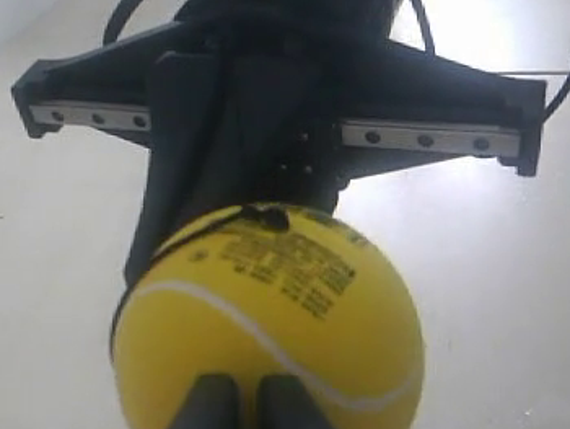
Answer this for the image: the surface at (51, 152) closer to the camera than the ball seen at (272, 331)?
No
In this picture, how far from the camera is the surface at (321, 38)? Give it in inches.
I'd estimate 8.8 inches.
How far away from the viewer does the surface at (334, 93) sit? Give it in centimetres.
Approximately 22.5 centimetres.
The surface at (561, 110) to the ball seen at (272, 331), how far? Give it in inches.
Somewhere around 26.1 inches.
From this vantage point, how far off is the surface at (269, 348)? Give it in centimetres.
Depth: 12.4 centimetres.
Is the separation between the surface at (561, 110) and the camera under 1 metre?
Yes
